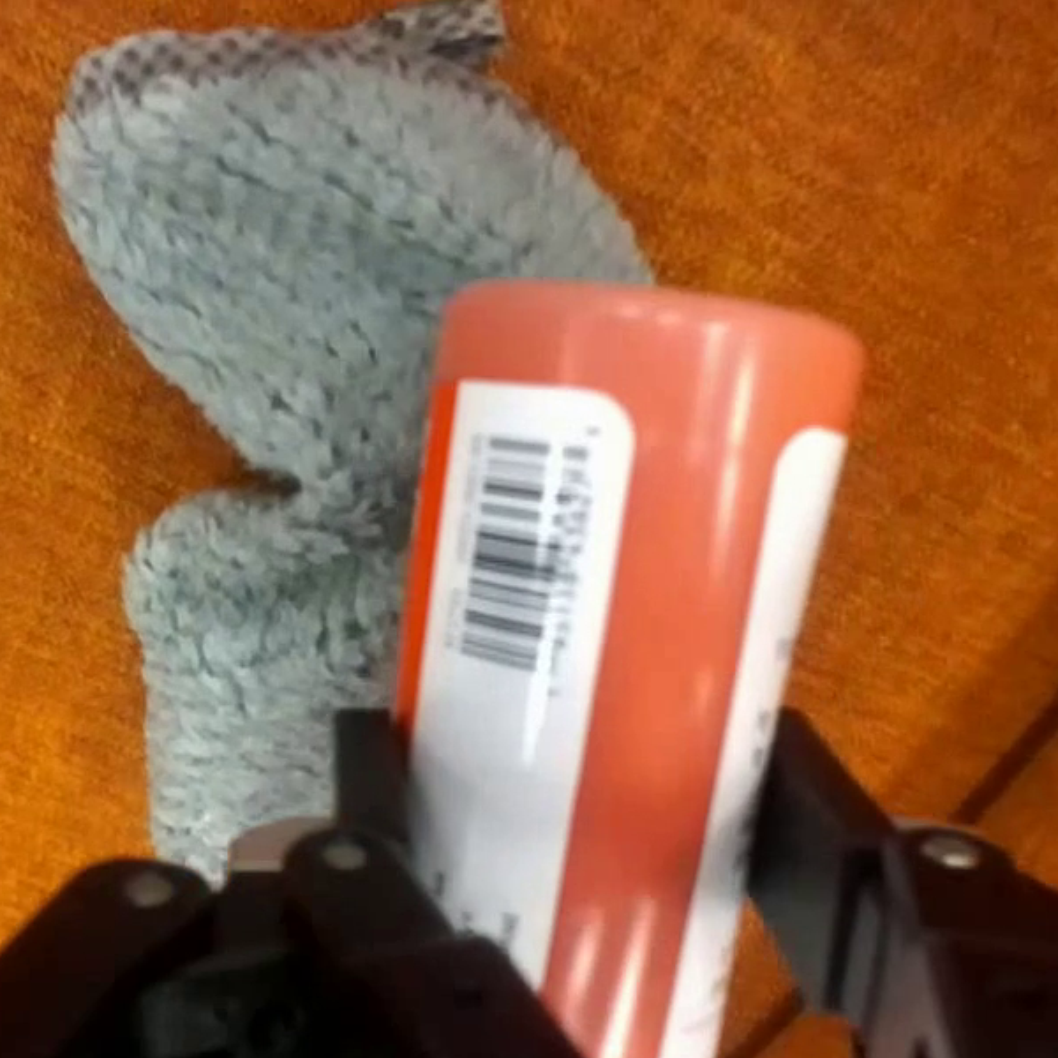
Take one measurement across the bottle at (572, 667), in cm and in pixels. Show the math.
Actual span ~ 4.3 cm
Edge pixels: (404, 641), (781, 701)
Apparent span = sqrt((781 - 404)**2 + (701 - 641)**2) = 382 px
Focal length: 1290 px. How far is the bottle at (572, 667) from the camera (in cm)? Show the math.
Distance = focal length * actual span / apparent span = 1290 * 4.3 / 382 = 14.5 cm
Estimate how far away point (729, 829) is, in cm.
14.7
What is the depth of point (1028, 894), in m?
0.122
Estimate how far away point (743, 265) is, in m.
0.261
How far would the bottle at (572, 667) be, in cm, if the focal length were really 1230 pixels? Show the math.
Distance = focal length * actual span / apparent span = 1230 * 4.3 / 382 = 13.8 cm
